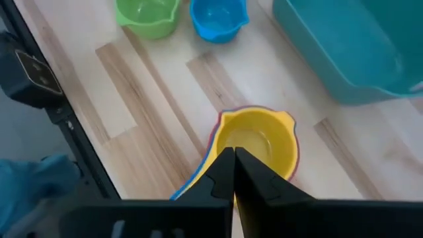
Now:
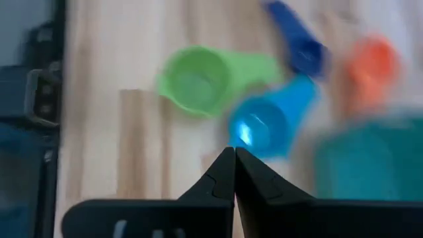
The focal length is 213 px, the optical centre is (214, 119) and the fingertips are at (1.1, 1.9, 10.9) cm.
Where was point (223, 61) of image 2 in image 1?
out of view
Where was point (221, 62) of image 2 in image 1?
out of view
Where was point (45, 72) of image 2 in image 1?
[24, 53]
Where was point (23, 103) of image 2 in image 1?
[23, 75]
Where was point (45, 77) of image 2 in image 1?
[28, 56]
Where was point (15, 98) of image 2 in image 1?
[15, 74]
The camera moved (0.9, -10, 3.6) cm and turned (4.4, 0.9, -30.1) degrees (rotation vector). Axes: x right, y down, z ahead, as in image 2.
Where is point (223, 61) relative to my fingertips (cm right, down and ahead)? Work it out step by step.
In image 1: out of view, so can't triangulate
Estimated depth ~ 23.1 cm
Right of the camera = (x - centre x) * depth / focal length = (223 - 214) * 23.1 / 213 = 1.0 cm
Down from the camera = (y - centre y) * depth / focal length = (61 - 119) * 23.1 / 213 = -6.3 cm
From the fingertips = (right, down, depth) - fingertips = (1.0, -6.3, 23.1) - (1.1, 1.9, 10.9) = (-0.1, -8.2, 12.2) cm
Between the fingers? no
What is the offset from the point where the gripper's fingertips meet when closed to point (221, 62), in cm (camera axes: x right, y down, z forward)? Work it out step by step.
In image 1: out of view, so can't triangulate
Estimated depth ~ 23.2 cm
Right of the camera = (x - centre x) * depth / focal length = (221 - 214) * 23.2 / 213 = 0.8 cm
Down from the camera = (y - centre y) * depth / focal length = (62 - 119) * 23.2 / 213 = -6.2 cm
From the fingertips = (right, down, depth) - fingertips = (0.8, -6.2, 23.2) - (1.1, 1.9, 10.9) = (-0.3, -8.1, 12.3) cm
Between the fingers? no
